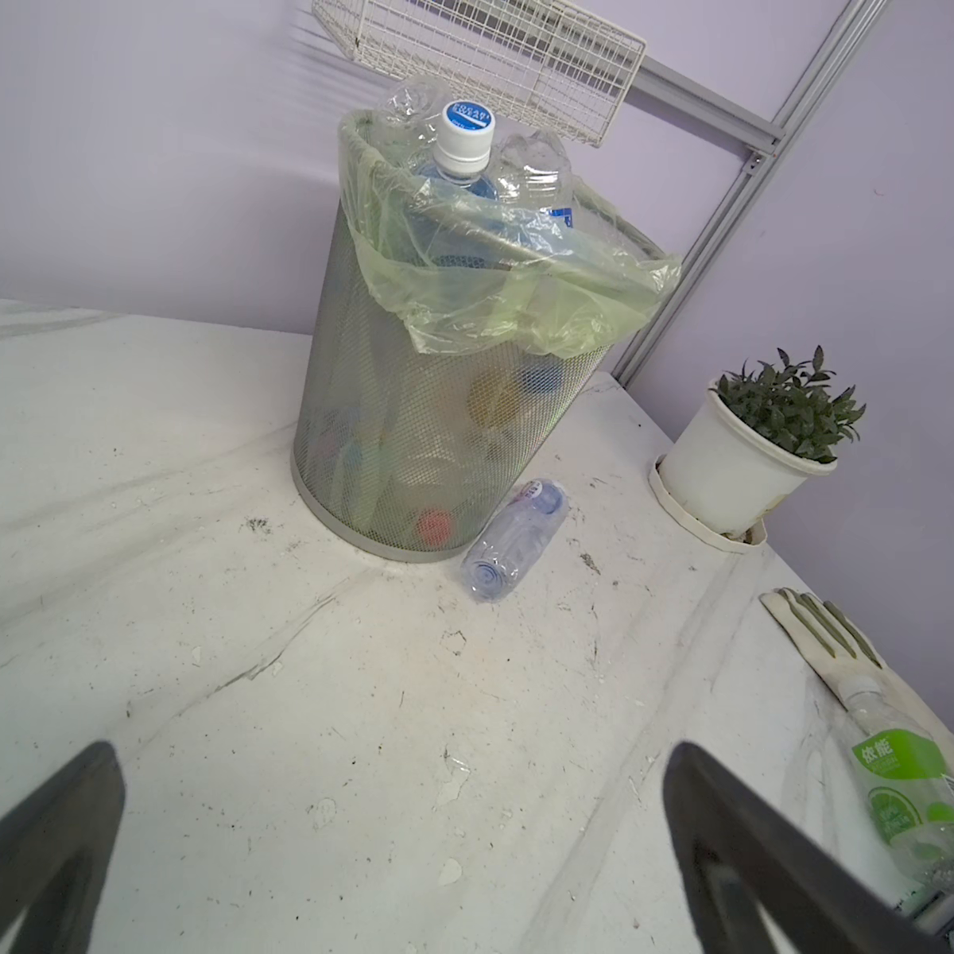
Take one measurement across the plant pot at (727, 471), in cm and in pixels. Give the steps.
Physical size ≈ 12.8 cm
Edges: (706, 526), (765, 438)
Apparent size = √((765 - 706)² + (526 - 438)²) = 106 px
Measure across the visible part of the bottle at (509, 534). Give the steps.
Physical size ≈ 5.4 cm
Edges: (491, 519), (537, 558)
Apparent size = √((537 - 491)² + (558 - 519)²) = 60 px
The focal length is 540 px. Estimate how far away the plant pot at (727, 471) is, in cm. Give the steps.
Depth = focal length × physical size / apparent size = 540 × 12.8 / 106 = 65.2 cm
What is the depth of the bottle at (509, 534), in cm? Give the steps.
Depth = focal length × physical size / apparent size = 540 × 5.4 / 60 = 48.6 cm
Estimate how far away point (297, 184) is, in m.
0.616
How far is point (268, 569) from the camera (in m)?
0.440
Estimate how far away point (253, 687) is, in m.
0.369
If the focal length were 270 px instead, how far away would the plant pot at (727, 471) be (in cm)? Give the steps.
Depth = focal length × physical size / apparent size = 270 × 12.8 / 106 = 32.6 cm
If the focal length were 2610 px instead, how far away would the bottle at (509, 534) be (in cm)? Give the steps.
Depth = focal length × physical size / apparent size = 2610 × 5.4 / 60 = 234.9 cm
